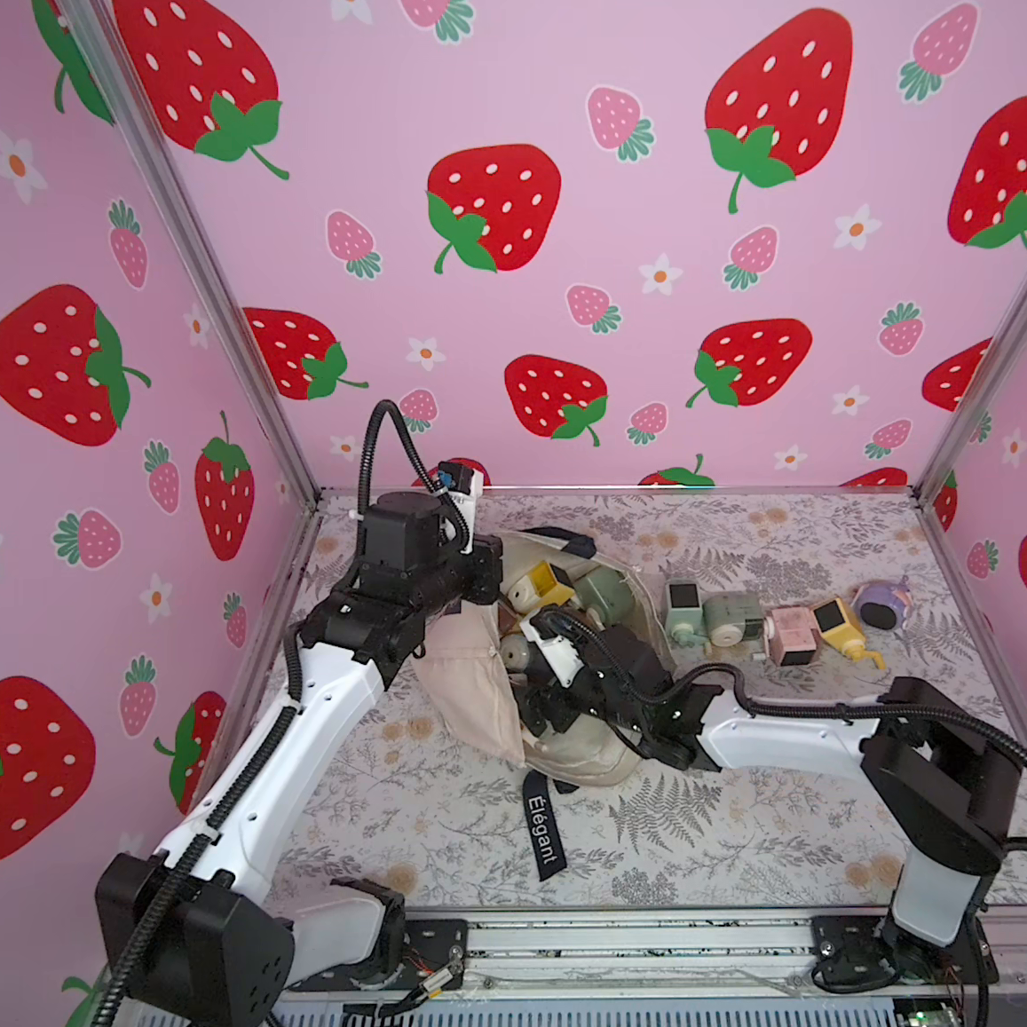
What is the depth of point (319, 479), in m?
1.251
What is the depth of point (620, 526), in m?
1.184
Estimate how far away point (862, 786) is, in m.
0.519
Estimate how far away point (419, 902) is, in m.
0.796
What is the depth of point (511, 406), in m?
1.132
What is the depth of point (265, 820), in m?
0.427
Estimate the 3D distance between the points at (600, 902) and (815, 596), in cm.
59.0
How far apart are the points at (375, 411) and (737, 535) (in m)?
0.767
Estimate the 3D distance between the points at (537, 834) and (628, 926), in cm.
15.4
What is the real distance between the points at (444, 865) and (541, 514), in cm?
61.2
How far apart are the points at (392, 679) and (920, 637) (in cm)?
85.3
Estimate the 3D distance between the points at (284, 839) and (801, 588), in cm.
87.9
